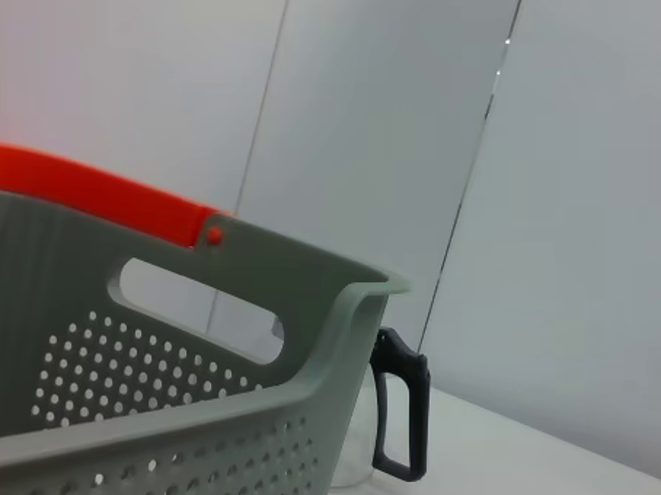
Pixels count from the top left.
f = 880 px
For this image, determine the depth of the point at [421, 466]. In cm, please. Answer in JSON. Answer: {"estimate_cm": 62}
What's the distance from my viewpoint to the point at [482, 74] (cm)? Answer in JSON. Answer: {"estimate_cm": 94}
i need the depth for the point at [3, 223]
In cm, please. Answer in JSON. Answer: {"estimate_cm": 47}
how far away is the point at [634, 481] from the camera in this shot
In cm, please. Answer in JSON. Answer: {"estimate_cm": 83}
Need depth of the point at [482, 133] from the camera. In cm, please. Answer in JSON. Answer: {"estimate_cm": 97}
